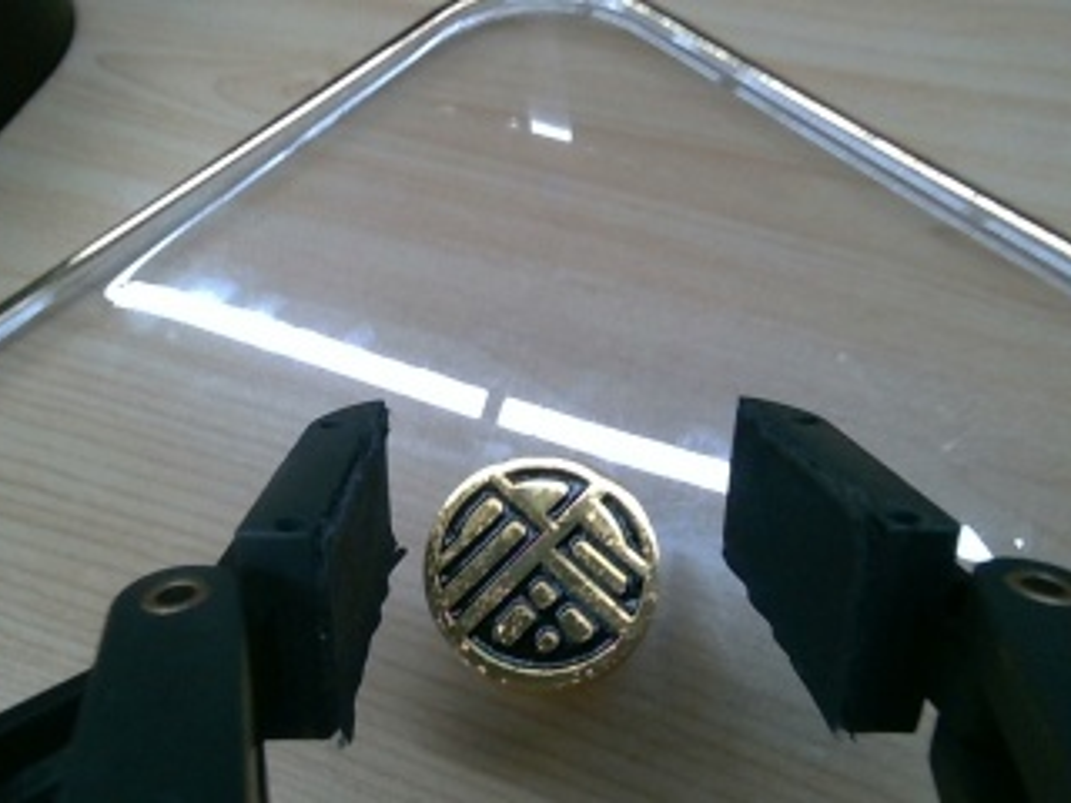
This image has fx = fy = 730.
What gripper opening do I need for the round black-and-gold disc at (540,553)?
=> Approx. 34 mm
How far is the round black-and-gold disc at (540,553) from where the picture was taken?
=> Approx. 110 mm
